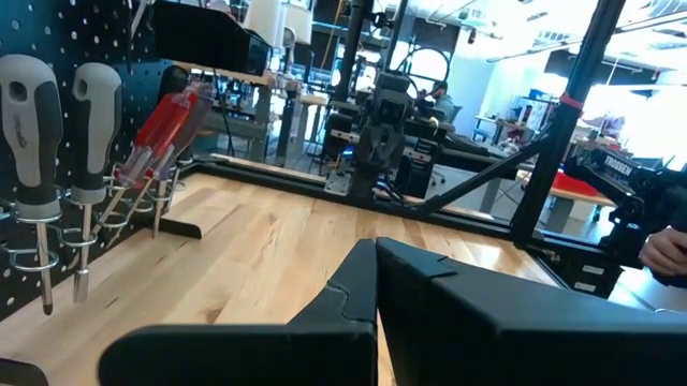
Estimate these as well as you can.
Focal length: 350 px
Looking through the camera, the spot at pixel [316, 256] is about 51.9 cm away.
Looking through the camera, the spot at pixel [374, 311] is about 6.5 cm away.
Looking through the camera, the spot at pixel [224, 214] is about 59.2 cm away.
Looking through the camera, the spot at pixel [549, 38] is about 426.9 cm away.
